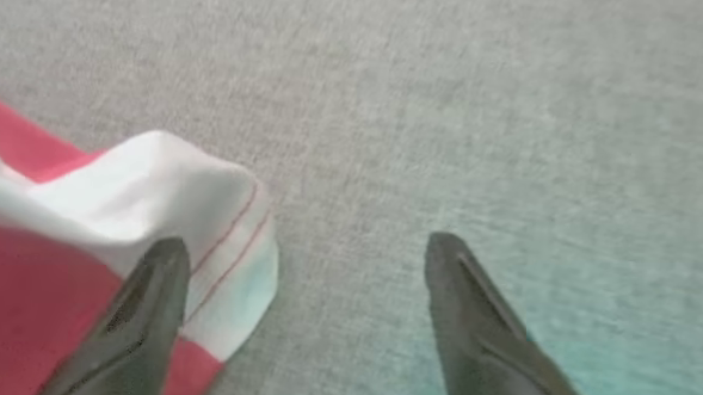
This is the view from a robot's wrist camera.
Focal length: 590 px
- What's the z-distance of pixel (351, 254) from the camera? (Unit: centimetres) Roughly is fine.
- about 12 centimetres
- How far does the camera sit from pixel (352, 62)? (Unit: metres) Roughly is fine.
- about 0.15 metres
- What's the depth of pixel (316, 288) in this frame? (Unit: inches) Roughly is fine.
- about 5 inches
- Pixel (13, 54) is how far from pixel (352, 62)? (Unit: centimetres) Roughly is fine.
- about 10 centimetres
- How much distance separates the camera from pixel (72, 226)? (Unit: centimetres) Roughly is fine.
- about 9 centimetres
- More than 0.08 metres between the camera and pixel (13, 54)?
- yes
